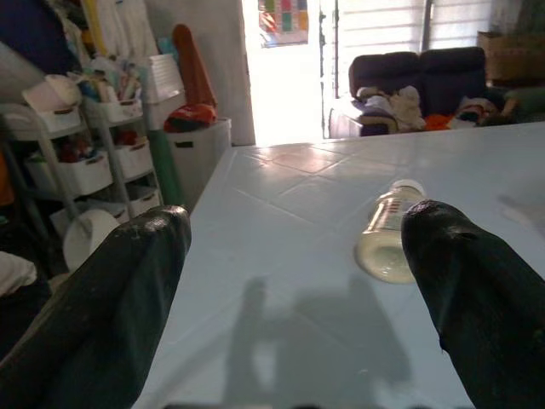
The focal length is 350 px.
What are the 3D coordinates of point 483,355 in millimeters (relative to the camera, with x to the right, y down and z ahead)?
(42, 30, 68)

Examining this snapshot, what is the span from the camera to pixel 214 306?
10.71 inches

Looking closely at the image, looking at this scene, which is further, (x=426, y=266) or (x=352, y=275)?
(x=352, y=275)

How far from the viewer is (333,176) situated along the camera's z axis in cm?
50.8

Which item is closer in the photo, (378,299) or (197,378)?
(197,378)

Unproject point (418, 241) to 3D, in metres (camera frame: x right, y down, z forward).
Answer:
(0.039, 0.010, 0.093)

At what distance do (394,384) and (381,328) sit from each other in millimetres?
42

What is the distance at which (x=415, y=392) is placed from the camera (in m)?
0.196

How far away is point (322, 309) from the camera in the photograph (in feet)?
0.852

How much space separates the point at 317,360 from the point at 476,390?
0.160 m

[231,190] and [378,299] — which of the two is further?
[231,190]

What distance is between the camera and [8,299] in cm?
80.7

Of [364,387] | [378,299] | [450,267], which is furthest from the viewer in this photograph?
[378,299]

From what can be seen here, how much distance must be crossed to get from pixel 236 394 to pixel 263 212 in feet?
0.783

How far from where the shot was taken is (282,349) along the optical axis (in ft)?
0.753

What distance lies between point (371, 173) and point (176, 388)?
0.393 m

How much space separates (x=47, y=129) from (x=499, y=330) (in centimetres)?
161.9

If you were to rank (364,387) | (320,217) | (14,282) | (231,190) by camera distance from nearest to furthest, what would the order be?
(364,387), (320,217), (231,190), (14,282)

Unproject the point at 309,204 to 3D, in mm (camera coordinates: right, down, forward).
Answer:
(43, 1, 427)

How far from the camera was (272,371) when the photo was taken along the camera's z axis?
21.6 centimetres

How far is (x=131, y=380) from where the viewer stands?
6.7 centimetres

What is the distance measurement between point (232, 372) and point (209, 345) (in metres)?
0.029

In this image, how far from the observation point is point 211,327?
9.94 inches
